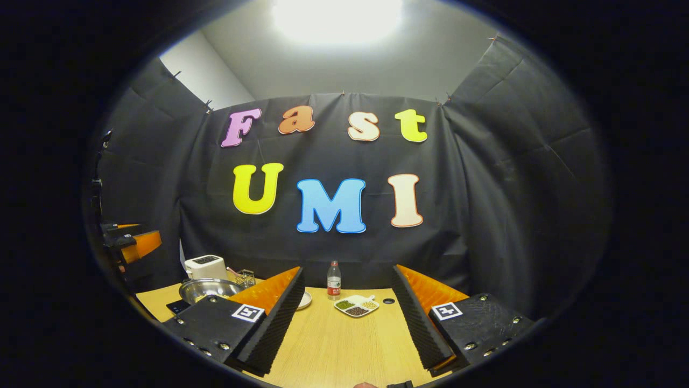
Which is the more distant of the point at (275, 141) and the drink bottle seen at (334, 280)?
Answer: The point at (275, 141)
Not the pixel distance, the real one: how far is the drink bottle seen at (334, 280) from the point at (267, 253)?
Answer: 39.3 cm
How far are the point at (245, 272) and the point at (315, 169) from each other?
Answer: 72.0 cm
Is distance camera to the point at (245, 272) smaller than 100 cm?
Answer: Yes
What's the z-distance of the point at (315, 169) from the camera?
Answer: 86.8 cm
